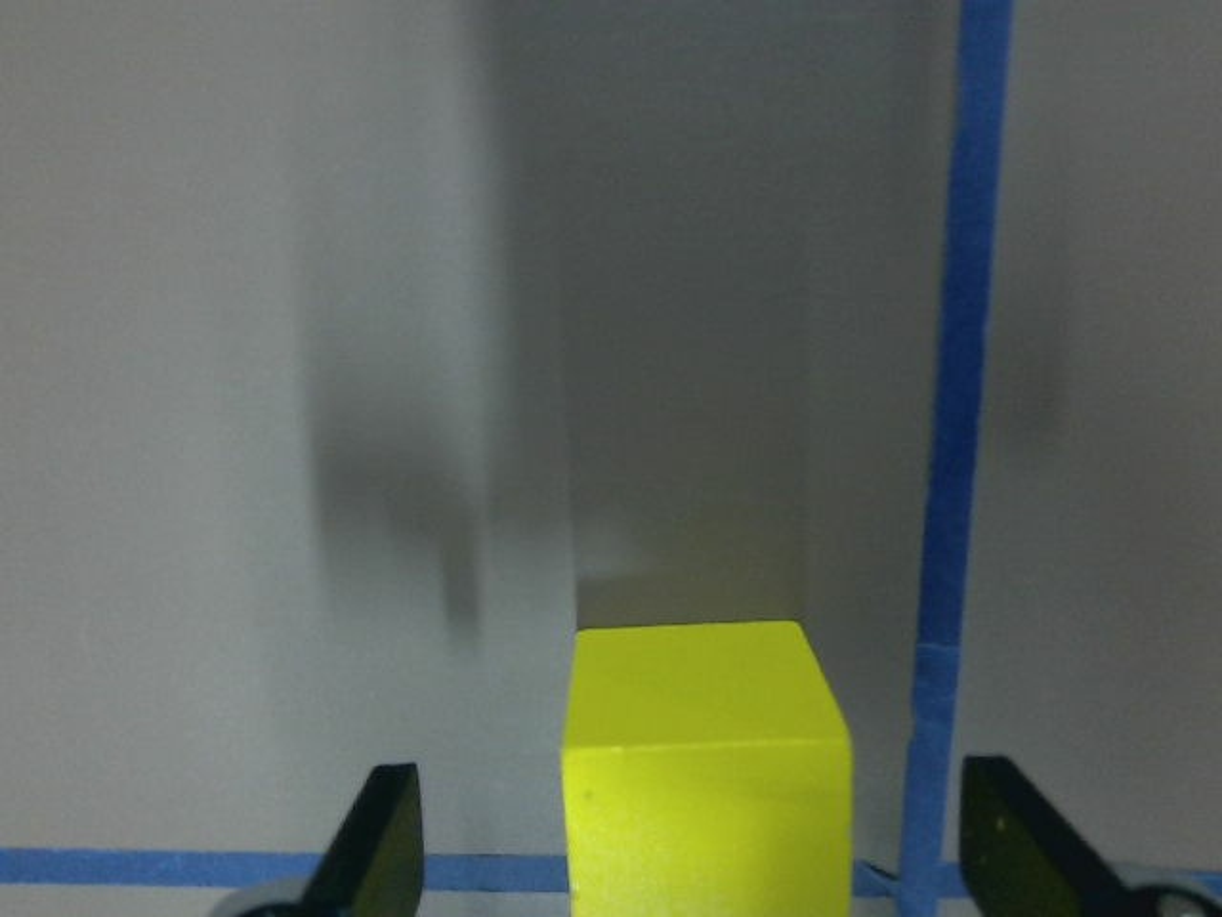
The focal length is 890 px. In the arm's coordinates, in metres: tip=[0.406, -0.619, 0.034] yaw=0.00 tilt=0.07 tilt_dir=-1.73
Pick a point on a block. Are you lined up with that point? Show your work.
Block: at (707, 759)
Where the gripper would land: (684, 779)
Error right in the picture ≈ 0.003 m
Error up in the picture ≈ 0.009 m
Picture right, in the arm's axes = (cos(yaw), sin(yaw)) = (cos(0.00), sin(0.00)) = (1.000, 0.000)
Picture up, in the arm's axes = (-sin(yaw), cos(yaw)) = (0.000, 1.000)
Move = error right · picture right + error up · picture up = 0.003 · (1.000, 0.000) + 0.009 · (0.000, 1.000) = (0.003, 0.009) m
Goal = tip + move = (0.406, -0.619) + (0.003, 0.009) = (0.409, -0.610) m
Length of the move = √(0.003² + 0.009²) = 0.009 m
Lined up (within 0.02 m)? 0.009 < 0.02, so yes
